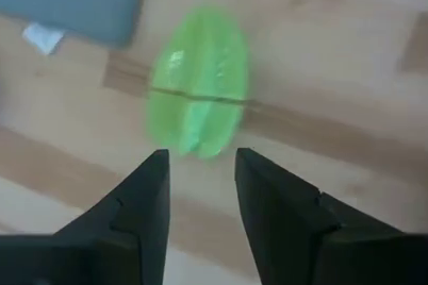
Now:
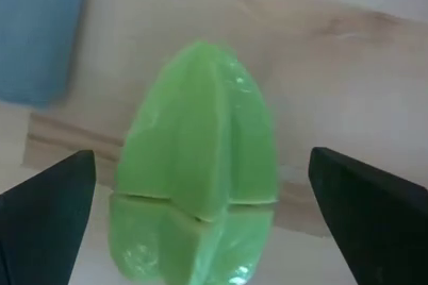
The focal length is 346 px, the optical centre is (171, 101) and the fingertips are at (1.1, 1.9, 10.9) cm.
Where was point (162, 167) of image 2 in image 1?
[175, 71]
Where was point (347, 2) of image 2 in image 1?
out of view
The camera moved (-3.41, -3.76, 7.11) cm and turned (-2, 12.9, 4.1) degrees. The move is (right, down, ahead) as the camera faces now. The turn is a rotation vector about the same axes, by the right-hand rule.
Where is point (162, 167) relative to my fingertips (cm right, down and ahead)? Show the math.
Same point in image 1: (175, 71)
Lens distortion: small
With the camera's turn undone = (175, 71) rotated by (2, -12.9, -4.1) degrees = (93, 61)
Shift in y = 61 - 167 = -106 px
Pixels from centre = 61 - 101 = -40 px
Depth = (focal length * move down - pixels from centre * move ahead) / shift = (346 * (-3.76) - (-40) * 7.11) / (-106) = (-1300.96 - (-284.4)) / (-106) = -1016.56 / (-106) = 9.6 cm
Right of the camera = (x - centre x) * depth / focal length = (162 - 171) * 9.6 / 346 = -0.2 cm
Down from the camera = (y - centre y) * depth / focal length = (167 - 101) * 9.6 / 346 = 1.8 cm
From the fingertips = (right, down, depth) - fingertips = (-0.2, 1.8, 9.6) - (1.1, 1.9, 10.9) = (-1.3, -0.1, -1.3) cm
Between the fingers? yes
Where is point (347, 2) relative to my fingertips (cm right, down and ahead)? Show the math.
Same point in image 1: out of view, so can't triangulate
Depth ≈ 11.7 cm
Right of the camera = (x - centre x) * depth / focal length = (347 - 171) * 11.7 / 346 = 6.0 cm
Down from the camera = (y - centre y) * depth / focal length = (2 - 101) * 11.7 / 346 = -3.3 cm
From the fingertips = (right, down, depth) - fingertips = (6.0, -3.3, 11.7) - (1.1, 1.9, 10.9) = (4.9, -5.2, 0.8) cm
Between the fingers? no
